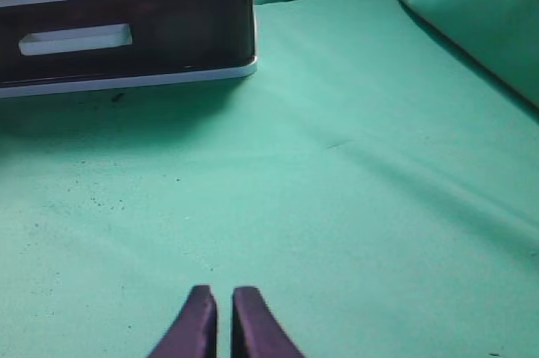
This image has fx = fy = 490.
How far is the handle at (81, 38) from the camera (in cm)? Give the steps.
Real size ≈ 10.0 cm
Edges: (19, 45), (130, 34)
Size in pixels = sqrt((130 - 19)^2 + (45 - 34)^2) = 112 px
Distance = focal length * real size / size in pixels = 490 * 10.0 / 112 = 43.8 cm
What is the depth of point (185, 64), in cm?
47.4
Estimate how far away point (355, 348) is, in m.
0.24
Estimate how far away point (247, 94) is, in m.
0.45
